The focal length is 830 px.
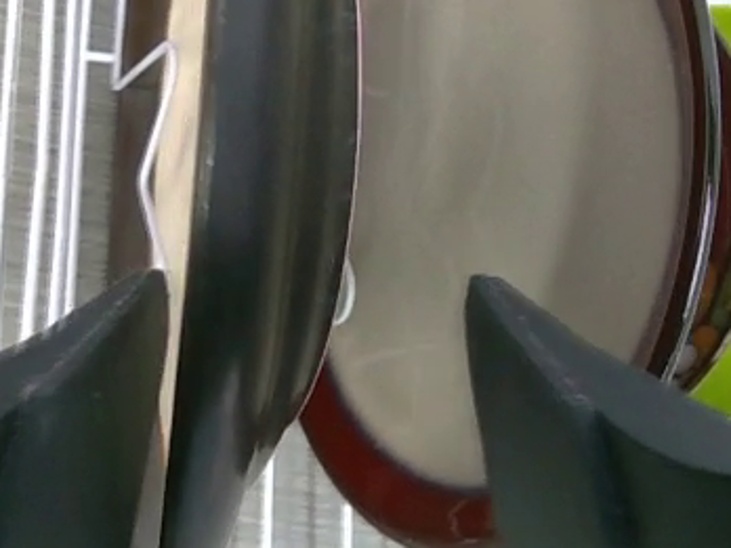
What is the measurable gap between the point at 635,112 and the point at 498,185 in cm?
5.0

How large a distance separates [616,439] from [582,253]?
0.115m

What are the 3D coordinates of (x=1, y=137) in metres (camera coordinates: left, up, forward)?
(0.134, 0.050, 0.292)

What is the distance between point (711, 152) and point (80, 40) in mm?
243

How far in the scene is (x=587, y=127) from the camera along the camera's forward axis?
186 millimetres

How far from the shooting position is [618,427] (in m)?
0.078

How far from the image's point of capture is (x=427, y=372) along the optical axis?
0.239m

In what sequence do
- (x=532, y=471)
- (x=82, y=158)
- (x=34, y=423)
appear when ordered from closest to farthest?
(x=34, y=423), (x=532, y=471), (x=82, y=158)

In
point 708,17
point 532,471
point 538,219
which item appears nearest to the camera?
point 532,471

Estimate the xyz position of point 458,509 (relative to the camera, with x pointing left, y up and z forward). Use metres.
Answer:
(-0.024, -0.060, 0.221)

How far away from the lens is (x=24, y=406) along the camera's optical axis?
8.0 centimetres

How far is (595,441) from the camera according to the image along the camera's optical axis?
8.0cm

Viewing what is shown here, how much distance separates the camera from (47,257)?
0.988 feet

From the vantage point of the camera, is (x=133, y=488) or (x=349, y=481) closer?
(x=133, y=488)

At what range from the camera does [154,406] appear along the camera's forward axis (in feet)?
0.434

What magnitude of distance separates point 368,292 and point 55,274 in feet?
0.397

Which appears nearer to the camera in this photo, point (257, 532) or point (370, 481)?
point (370, 481)

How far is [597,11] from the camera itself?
183mm

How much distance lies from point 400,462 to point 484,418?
0.120 meters

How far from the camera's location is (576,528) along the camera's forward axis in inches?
3.33

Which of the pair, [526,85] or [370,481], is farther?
[370,481]

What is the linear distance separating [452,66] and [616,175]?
7.4cm

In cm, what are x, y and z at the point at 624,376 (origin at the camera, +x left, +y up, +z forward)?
(-2.9, -1.1, 9.7)
